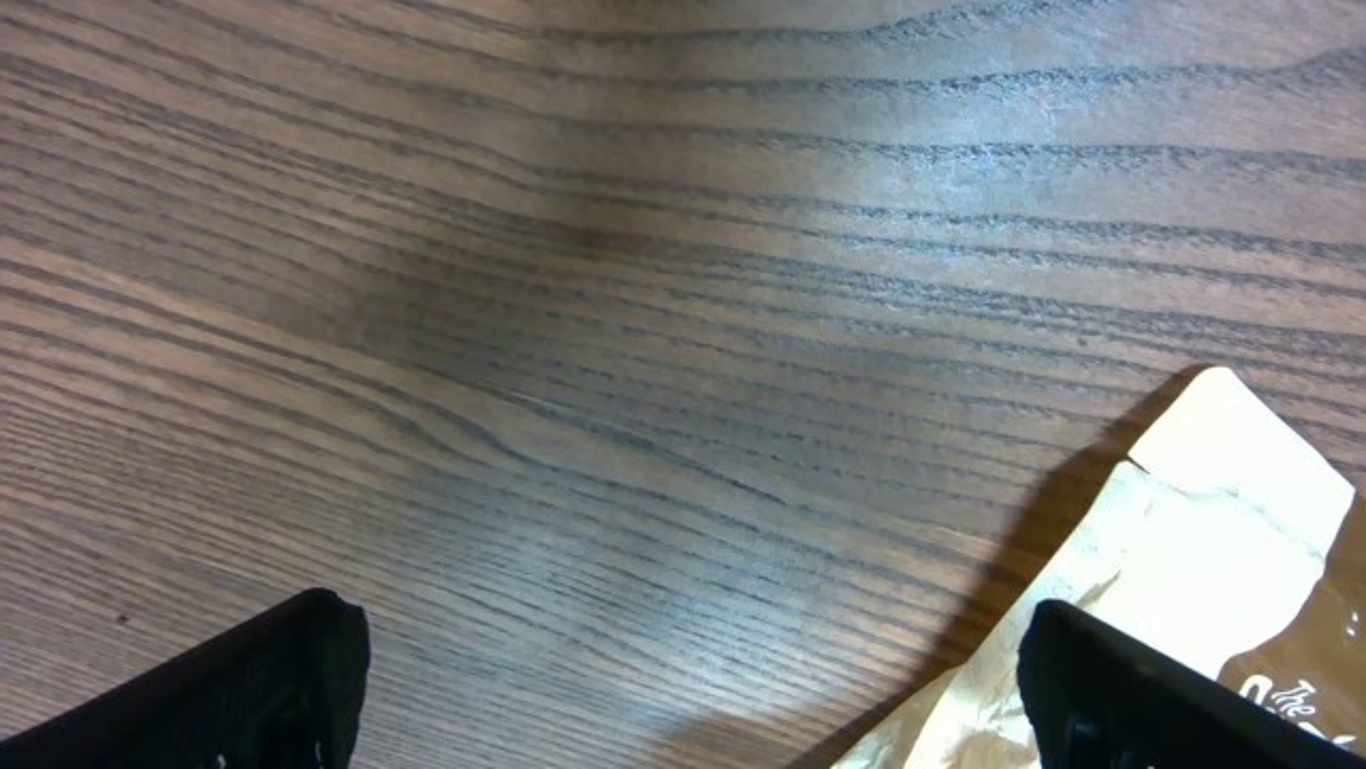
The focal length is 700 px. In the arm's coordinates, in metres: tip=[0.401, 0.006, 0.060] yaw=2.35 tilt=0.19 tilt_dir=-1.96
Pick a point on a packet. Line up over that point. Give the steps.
Packet: at (1202, 562)
Where the gripper would land: (704, 453)
Gap right in the picture ≈ 0.113 m
Gap up in the picture ≈ -0.021 m
Picture right, in the arm's axes = (cos(yaw), sin(yaw)) = (cos(2.35), sin(2.35)) = (-0.703, 0.711)
Picture up, in the arm's axes = (-sin(yaw), cos(yaw)) = (-0.711, -0.703)
Move = gap right · picture right + gap up · picture up = 0.113 · (-0.703, 0.711) + (-0.021) · (-0.711, -0.703) = (-0.065, 0.095) m
Target = tip + move = (0.401, 0.006) + (-0.065, 0.095) = (0.336, 0.101) m
Length of the move = √((-0.065)² + 0.095²) = 0.115 m
Lined up already (within 0.02 m)? 0.115 ≥ 0.02, so no
